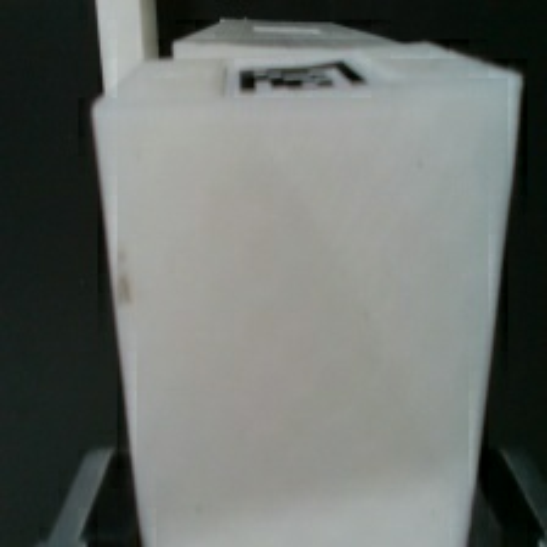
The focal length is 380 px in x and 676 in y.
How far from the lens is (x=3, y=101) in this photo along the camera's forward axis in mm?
183

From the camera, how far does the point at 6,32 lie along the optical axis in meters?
0.177
